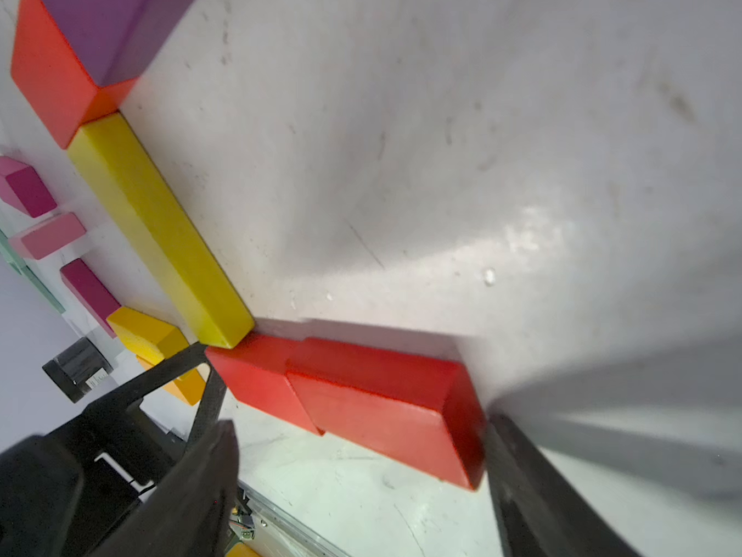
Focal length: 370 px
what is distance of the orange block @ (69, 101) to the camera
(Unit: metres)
I'd say 0.113 m.

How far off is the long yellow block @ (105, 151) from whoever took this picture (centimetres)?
Around 12.4 cm.

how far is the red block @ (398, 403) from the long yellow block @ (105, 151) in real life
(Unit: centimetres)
roughly 11.9 cm

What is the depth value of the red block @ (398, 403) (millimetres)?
Close to 91 mm.

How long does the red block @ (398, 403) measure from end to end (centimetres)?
It's about 6.2 cm long.

